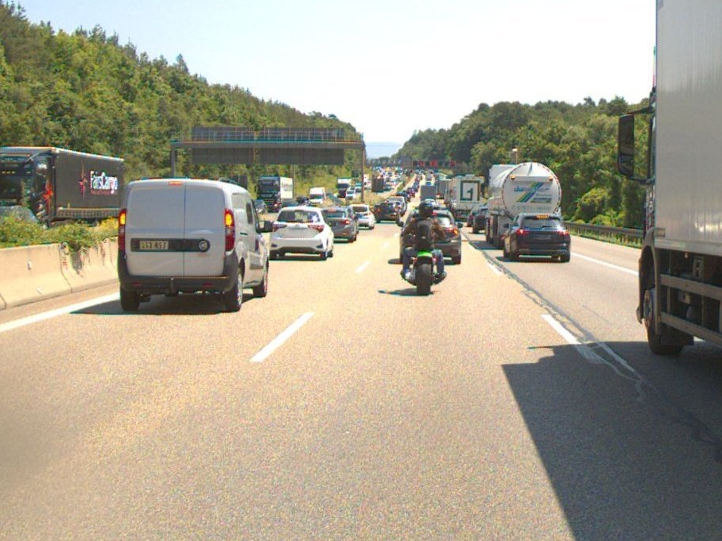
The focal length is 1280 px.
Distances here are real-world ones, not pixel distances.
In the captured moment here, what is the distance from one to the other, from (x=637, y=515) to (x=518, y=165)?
44.5 meters

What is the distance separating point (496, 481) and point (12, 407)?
4488 mm

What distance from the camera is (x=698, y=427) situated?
29.8 ft

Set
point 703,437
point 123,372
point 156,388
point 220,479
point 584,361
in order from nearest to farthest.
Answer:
point 220,479, point 703,437, point 156,388, point 123,372, point 584,361

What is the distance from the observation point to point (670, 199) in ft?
41.3

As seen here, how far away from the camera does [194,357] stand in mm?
13339

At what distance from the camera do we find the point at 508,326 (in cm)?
1701

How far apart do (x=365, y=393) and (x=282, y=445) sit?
234 centimetres

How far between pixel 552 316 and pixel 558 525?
40.6 feet

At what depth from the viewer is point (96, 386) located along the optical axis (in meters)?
11.2

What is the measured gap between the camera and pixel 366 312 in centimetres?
1893

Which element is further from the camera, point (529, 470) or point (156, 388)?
point (156, 388)

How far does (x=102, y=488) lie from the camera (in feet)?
23.5

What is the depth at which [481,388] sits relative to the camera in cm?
1100

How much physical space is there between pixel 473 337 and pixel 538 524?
914 cm

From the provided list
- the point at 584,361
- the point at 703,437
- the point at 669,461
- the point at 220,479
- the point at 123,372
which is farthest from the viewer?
the point at 584,361

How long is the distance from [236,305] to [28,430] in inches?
385

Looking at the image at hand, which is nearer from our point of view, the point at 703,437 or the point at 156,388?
the point at 703,437

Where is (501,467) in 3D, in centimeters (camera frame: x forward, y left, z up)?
(771, -84, -113)

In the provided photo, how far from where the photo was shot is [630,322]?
1760cm

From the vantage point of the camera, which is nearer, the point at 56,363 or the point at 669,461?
the point at 669,461

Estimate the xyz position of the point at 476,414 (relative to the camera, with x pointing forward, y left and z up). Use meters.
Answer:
(9.61, -0.87, -1.03)

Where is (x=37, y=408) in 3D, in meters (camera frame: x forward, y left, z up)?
(10.02, 2.45, -0.99)
